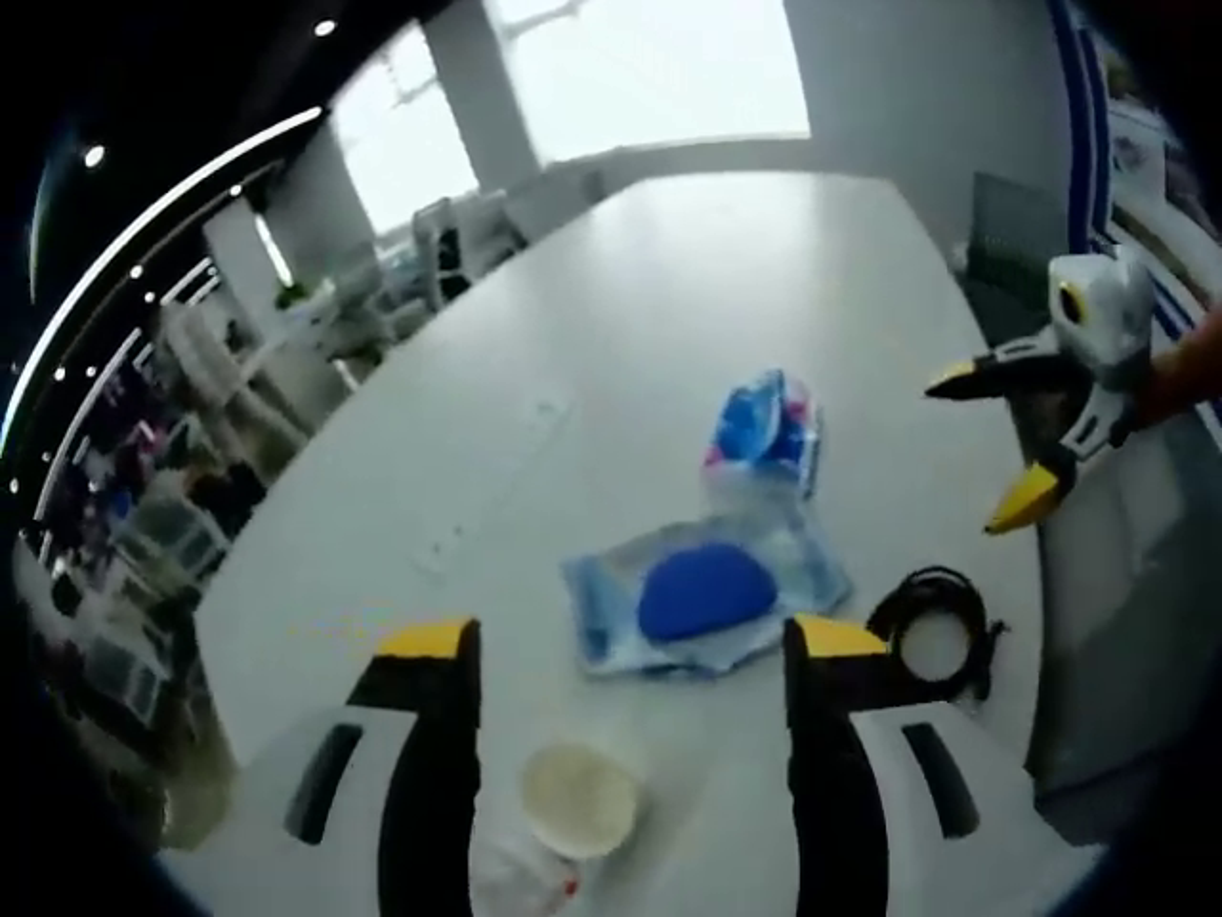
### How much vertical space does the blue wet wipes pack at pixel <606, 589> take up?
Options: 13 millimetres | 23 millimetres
23 millimetres

